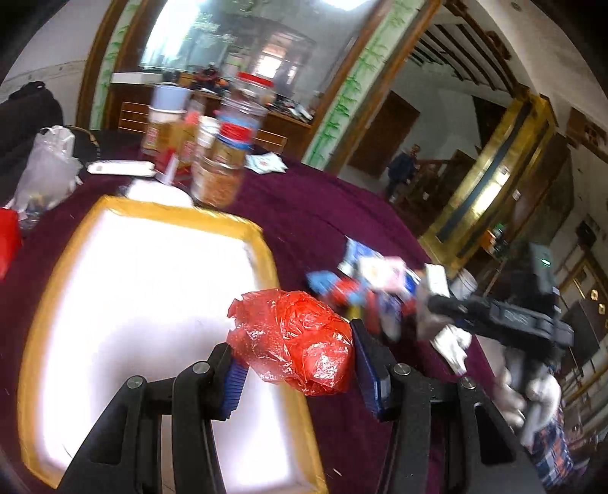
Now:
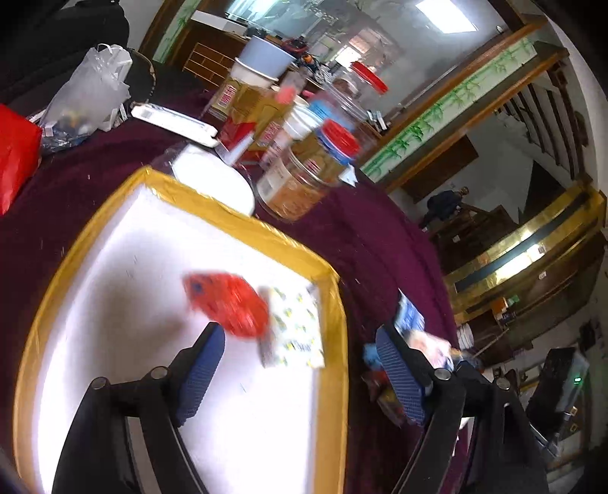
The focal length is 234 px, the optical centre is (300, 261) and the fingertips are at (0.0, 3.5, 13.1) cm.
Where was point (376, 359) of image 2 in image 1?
[324, 284]
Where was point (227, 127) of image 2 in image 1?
[159, 159]
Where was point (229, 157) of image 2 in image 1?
[166, 178]
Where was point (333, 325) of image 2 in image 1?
[262, 262]
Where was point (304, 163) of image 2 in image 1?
[213, 160]
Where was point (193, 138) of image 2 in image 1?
[137, 174]
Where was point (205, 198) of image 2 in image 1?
[148, 202]
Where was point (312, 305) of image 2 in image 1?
[248, 257]
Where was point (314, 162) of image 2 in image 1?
[220, 155]
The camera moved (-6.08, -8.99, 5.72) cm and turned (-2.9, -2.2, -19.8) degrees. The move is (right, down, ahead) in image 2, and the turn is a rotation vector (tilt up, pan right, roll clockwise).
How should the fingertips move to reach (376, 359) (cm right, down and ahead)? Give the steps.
Same point in image 1: (324, 284)
Lens distortion: too large to triangulate
Depth by eye ≈ 25.0 cm
Right of the camera ≈ 9.0 cm
Down from the camera ≈ 11.5 cm
From the fingertips = (right, down, depth) - fingertips = (9.0, 11.5, 25.0) - (0.0, 3.5, 13.1) = (9.0, 8.0, 11.9) cm
Between the fingers? no
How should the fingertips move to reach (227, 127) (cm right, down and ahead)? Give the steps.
Same point in image 1: (159, 159)
Lens distortion: too large to triangulate
Depth by eye ≈ 26.0 cm
Right of the camera ≈ -9.6 cm
Down from the camera ≈ -17.6 cm
From the fingertips = (right, down, depth) - fingertips = (-9.6, -17.6, 26.0) - (0.0, 3.5, 13.1) = (-9.6, -21.1, 12.9) cm
Between the fingers? no
